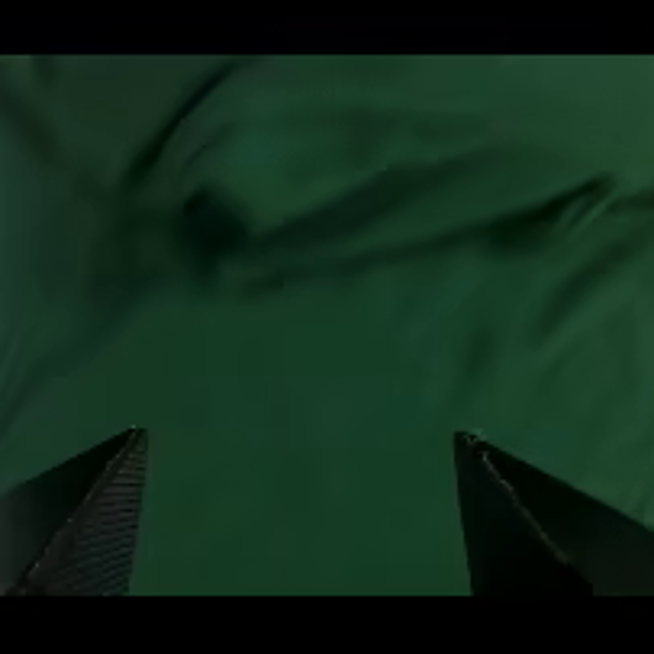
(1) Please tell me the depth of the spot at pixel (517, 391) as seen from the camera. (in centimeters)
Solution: It's about 35.7 cm away.
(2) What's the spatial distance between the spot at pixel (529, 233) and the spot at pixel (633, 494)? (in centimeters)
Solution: That's roughly 15.5 cm.
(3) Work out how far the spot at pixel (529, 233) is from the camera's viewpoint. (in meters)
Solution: Somewhere near 0.345 m.
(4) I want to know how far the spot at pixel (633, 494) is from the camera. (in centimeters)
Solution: About 40.1 cm.
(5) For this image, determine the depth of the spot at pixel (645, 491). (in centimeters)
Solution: About 40.3 cm.
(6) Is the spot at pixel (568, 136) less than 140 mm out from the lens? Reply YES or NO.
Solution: NO.
